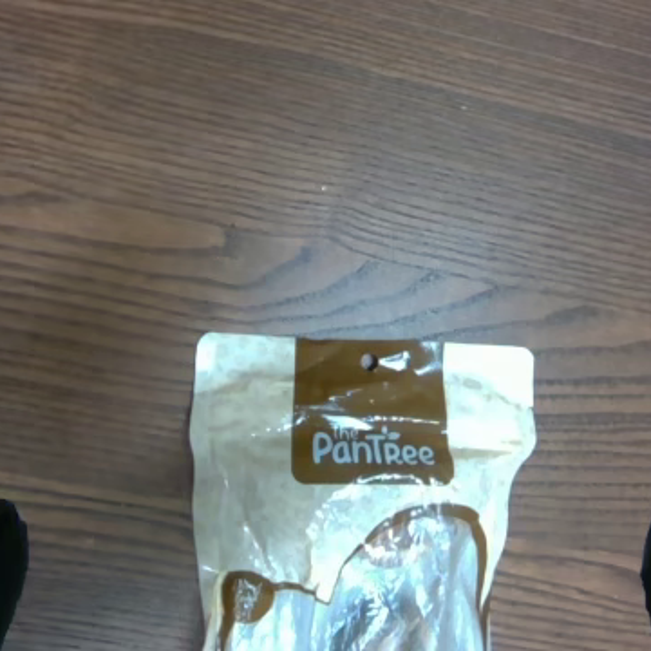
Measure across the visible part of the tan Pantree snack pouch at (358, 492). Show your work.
Actual size ≈ 14.1 cm
Opposite edges: (194, 492), (509, 492)
Size in the image = 509 - 194 = 315 px
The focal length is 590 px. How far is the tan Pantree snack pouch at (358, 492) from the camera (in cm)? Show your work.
Depth = focal length · actual size / size in the image = 590 · 14.1 / 315 = 26.4 cm
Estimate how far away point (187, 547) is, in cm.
25.8
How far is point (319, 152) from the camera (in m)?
0.275
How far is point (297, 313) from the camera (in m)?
0.270
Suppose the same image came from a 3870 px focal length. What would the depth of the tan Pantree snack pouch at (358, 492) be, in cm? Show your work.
Depth = focal length · actual size / size in the image = 3870 · 14.1 / 315 = 173.2 cm
